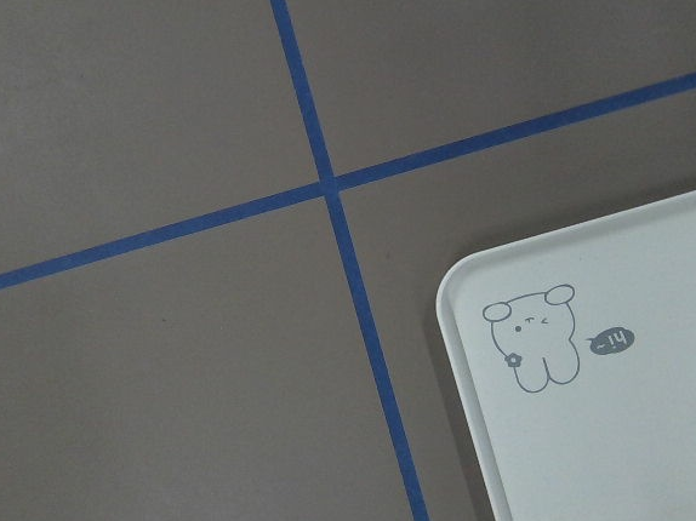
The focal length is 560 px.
Input: Give the depth of the point at (x=74, y=484) relative to the camera.
(1) 397 mm (2) 760 mm
Output: (1)
Input: I want to know how far the point at (x=318, y=76) is from the point at (x=74, y=484).
(1) 552 mm (2) 196 mm (3) 329 mm (4) 117 mm
Output: (3)
Input: i need the depth for the point at (x=1, y=250)
(1) 259 mm (2) 398 mm (3) 610 mm
Output: (2)
Input: Calculate the distance from the point at (x=683, y=46) to the point at (x=30, y=262).
(1) 2087 mm (2) 459 mm (3) 1260 mm (4) 760 mm
Output: (2)
Input: What's the depth of the point at (x=201, y=118) in this frame?
(1) 80 mm (2) 175 mm (3) 384 mm (4) 842 mm
Output: (3)
Input: Judging from the image, how far is the point at (x=147, y=348) from the point at (x=201, y=118)?
(1) 162 mm (2) 86 mm
Output: (1)
